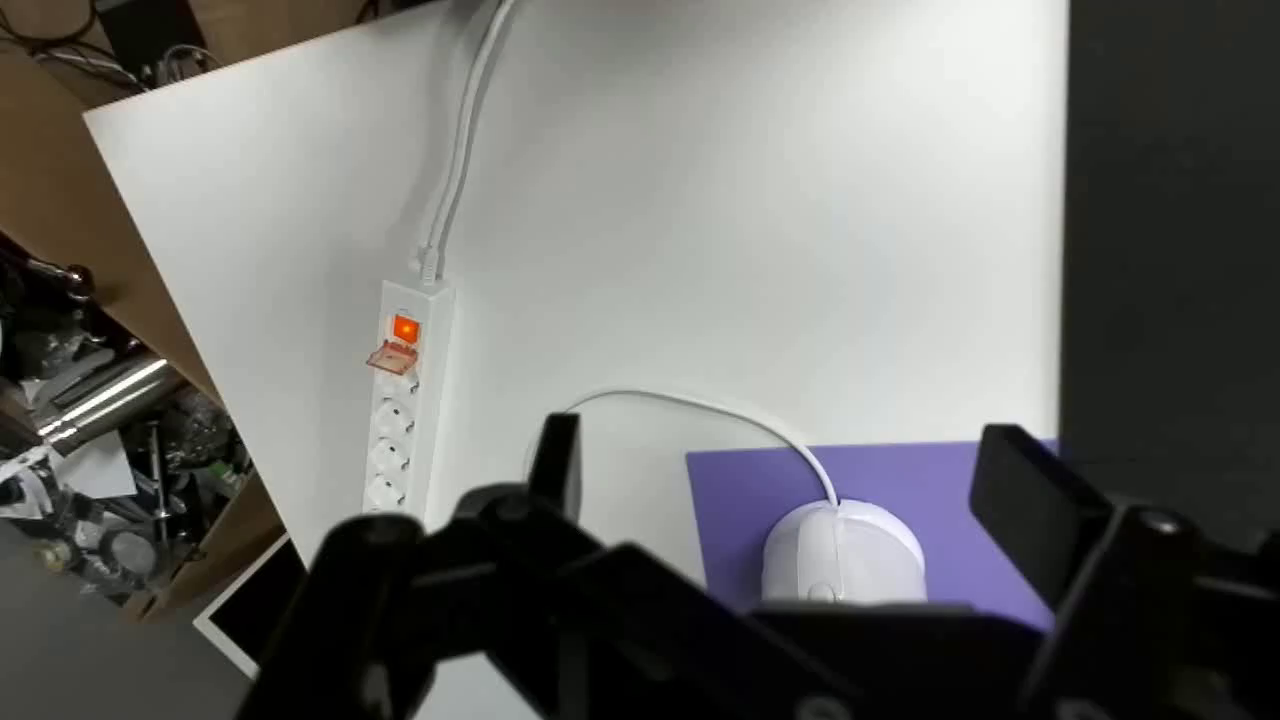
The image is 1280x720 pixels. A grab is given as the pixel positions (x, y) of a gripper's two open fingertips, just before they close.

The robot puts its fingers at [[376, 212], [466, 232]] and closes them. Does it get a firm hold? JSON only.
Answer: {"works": false, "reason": "misses"}

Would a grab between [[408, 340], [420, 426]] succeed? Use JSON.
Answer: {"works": false, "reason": "too_narrow"}

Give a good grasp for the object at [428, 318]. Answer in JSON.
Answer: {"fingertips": [[369, 370], [452, 391]]}

